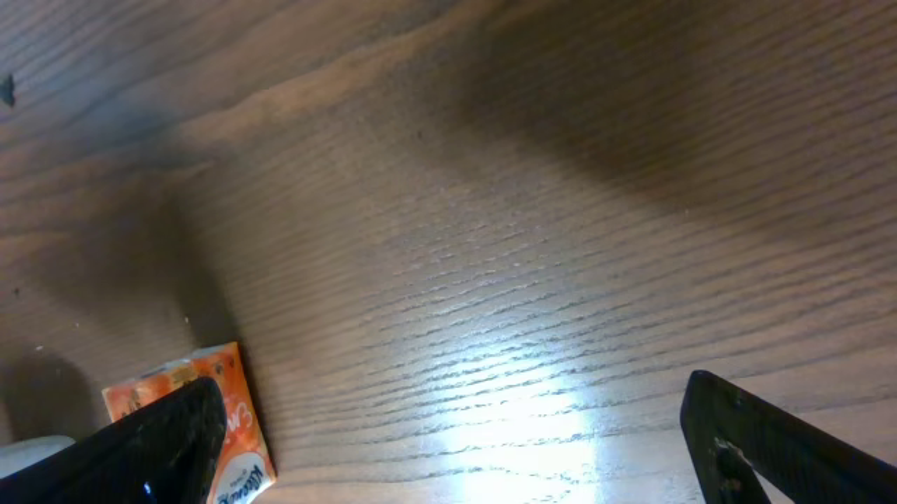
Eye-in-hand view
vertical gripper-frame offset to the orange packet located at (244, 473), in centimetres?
down: 11.0
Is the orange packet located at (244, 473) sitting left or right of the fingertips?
left
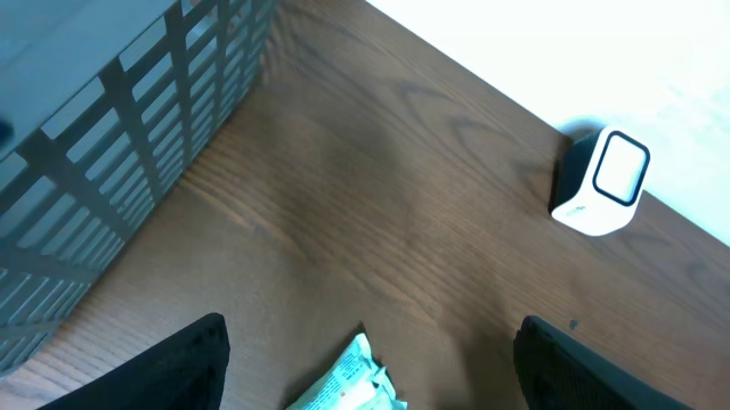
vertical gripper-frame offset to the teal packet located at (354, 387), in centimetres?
down: 21.9
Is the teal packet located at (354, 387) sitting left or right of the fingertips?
left
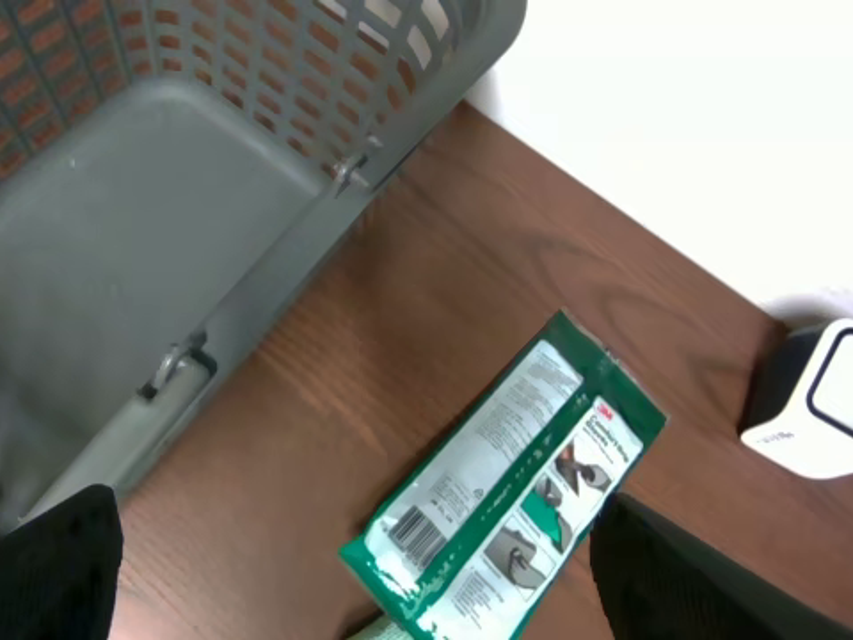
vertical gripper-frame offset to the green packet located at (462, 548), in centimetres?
down: 26.6
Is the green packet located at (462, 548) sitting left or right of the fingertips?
right
